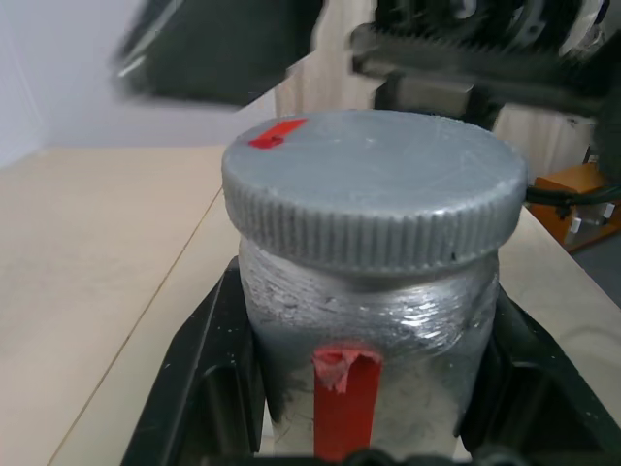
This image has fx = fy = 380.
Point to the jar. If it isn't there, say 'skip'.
column 374, row 329
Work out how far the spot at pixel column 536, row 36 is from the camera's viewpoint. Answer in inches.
3.5 inches
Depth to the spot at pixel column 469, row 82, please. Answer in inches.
3.7 inches
